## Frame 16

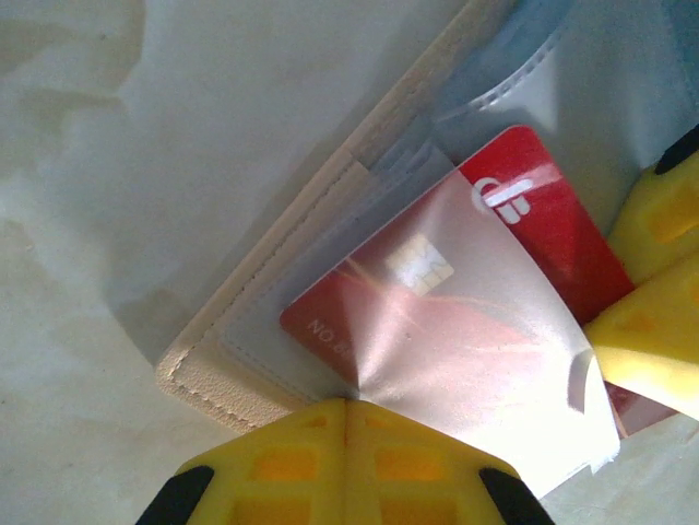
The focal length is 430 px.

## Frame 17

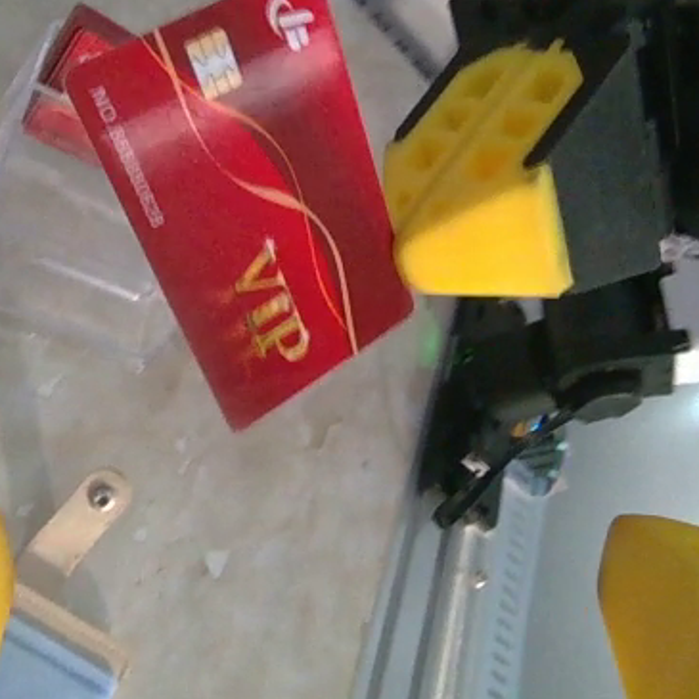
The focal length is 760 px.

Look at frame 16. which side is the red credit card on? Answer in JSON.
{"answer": "right"}
